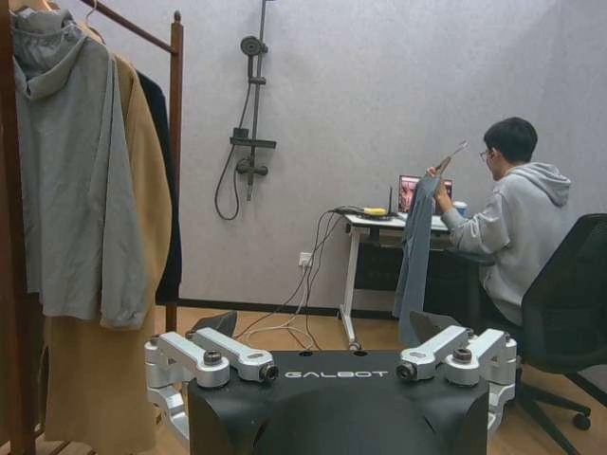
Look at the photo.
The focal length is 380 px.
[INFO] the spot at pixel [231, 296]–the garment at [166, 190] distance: 1.63 metres
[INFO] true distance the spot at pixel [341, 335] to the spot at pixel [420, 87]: 1.62 metres
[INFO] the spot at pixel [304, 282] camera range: 2.52 metres
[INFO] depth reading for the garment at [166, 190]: 0.98 metres
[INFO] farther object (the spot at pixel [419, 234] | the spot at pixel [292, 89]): the spot at pixel [292, 89]
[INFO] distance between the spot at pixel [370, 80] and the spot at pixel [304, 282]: 1.36 metres
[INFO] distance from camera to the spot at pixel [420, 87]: 2.33 metres
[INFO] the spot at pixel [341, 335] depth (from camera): 2.32 metres
